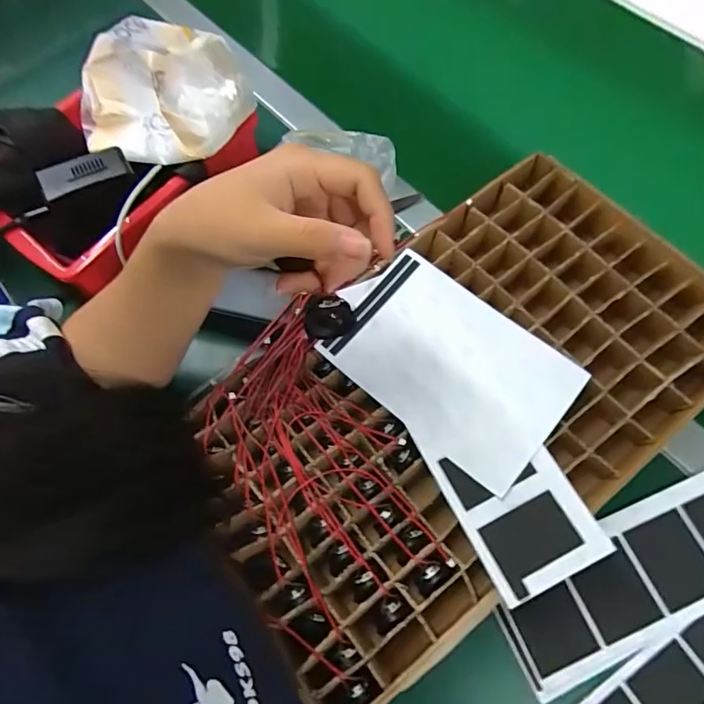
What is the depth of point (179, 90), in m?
0.39
